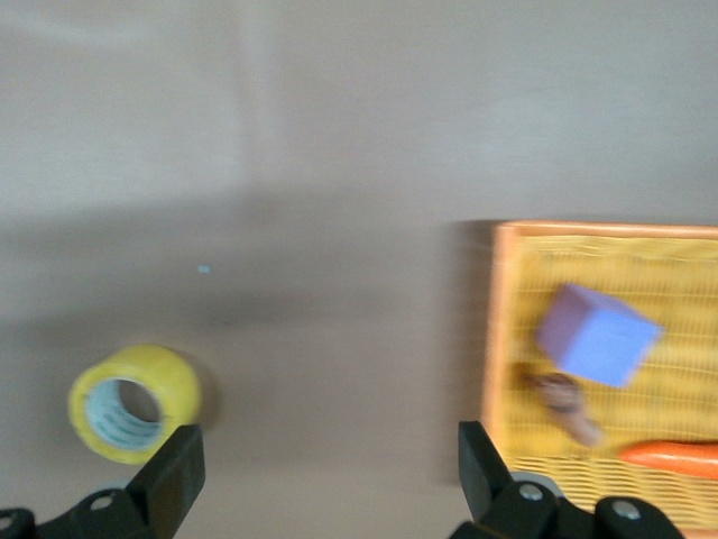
Sideways, where's the purple cube at x=595, y=335 compared to the fingertips?
[1] left 203 millimetres
[2] right 203 millimetres
2
In the photo, does the carrot at x=673, y=455 appear to the left of the hand?
[1] No
[2] Yes
1
After going 100 millimetres forward, am I still short of the carrot at x=673, y=455?
[1] Yes
[2] No
1
